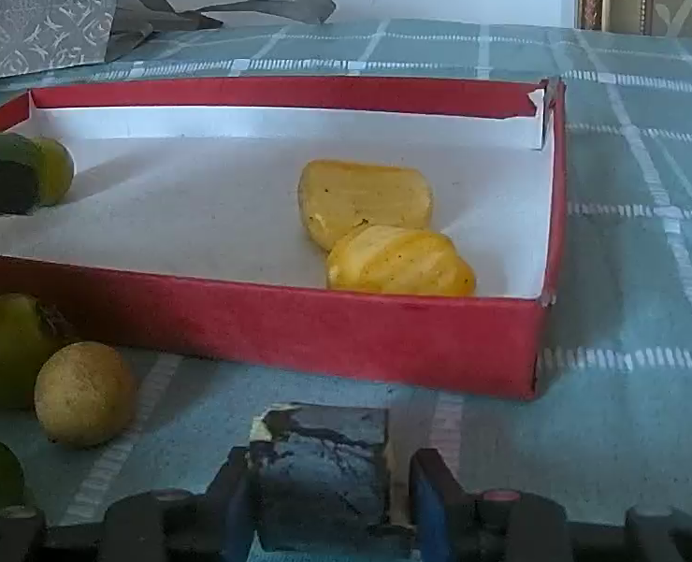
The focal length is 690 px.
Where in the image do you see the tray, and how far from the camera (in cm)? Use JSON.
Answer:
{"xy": [206, 311], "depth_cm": 20.8}

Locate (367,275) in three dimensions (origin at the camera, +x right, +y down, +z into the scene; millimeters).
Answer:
(7, -2, 218)

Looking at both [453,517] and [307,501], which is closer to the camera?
[453,517]

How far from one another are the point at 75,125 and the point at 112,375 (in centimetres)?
27.2

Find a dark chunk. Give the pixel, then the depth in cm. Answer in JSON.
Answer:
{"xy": [324, 468], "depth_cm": 12.8}

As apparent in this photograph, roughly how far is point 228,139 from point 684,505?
11.81 inches

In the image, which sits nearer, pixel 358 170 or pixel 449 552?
pixel 449 552

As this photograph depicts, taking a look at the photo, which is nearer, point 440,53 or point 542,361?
point 542,361

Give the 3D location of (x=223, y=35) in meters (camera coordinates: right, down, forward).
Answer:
(-0.116, -0.234, 0.629)

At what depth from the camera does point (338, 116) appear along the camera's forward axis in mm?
365

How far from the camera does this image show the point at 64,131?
1.345 feet

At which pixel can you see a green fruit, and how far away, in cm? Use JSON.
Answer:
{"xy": [9, 349], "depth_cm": 19.3}

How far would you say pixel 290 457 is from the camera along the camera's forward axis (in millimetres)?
129

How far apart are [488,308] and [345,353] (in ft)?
0.150

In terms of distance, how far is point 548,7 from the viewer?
0.759 meters

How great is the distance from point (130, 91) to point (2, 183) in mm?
242

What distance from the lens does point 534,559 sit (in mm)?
77

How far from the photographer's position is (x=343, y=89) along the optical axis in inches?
14.25

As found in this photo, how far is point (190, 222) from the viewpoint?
0.993ft

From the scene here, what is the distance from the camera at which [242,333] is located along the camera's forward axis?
210 mm
